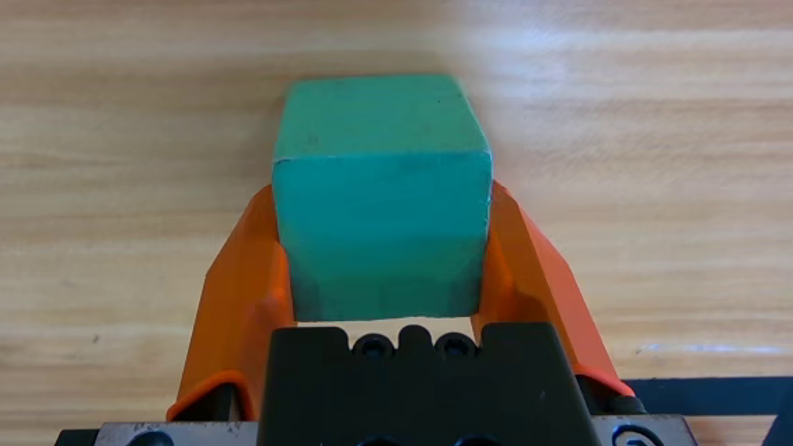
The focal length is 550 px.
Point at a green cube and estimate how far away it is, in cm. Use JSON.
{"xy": [383, 163], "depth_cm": 10.2}
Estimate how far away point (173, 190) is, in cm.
15.3
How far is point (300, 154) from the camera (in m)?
0.103
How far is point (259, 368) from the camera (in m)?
0.092
